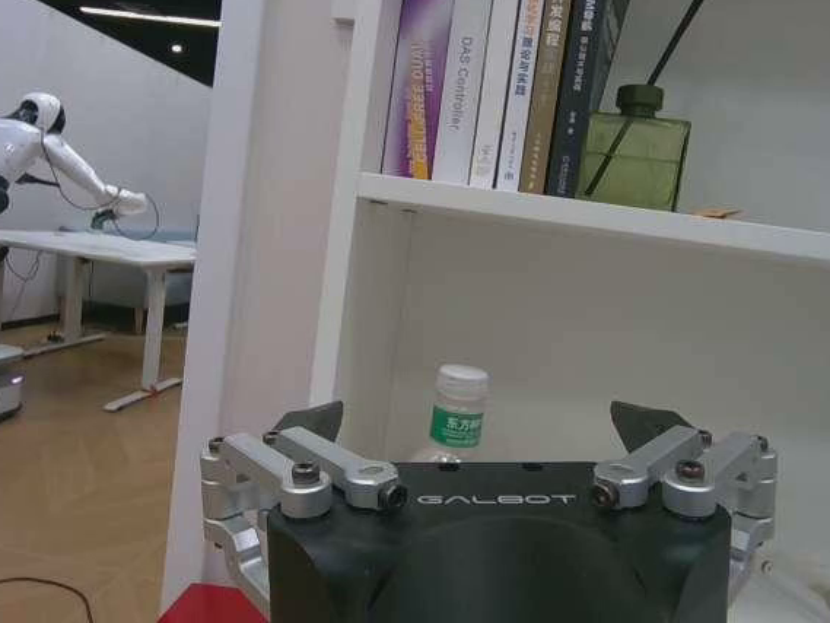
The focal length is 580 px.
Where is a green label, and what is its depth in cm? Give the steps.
Location: (454, 429)
Endpoints: (432, 424), (481, 432)
Span in pixels = √((481 - 432)² + (432 - 424)²) = 50 px
Actual span ≈ 3.9 cm
Depth = focal length × actual span / span in pixels = 580 × 3.9 / 50 = 45.2 cm
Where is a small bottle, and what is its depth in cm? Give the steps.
Location: (461, 382)
Endpoints: (432, 410), (481, 425)
Span in pixels = √((481 - 432)² + (425 - 410)²) = 51 px
Actual span ≈ 4.0 cm
Depth = focal length × actual span / span in pixels = 580 × 4.0 / 51 = 45.5 cm
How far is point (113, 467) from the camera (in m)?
2.148
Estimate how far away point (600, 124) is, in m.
0.503
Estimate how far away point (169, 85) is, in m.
4.731
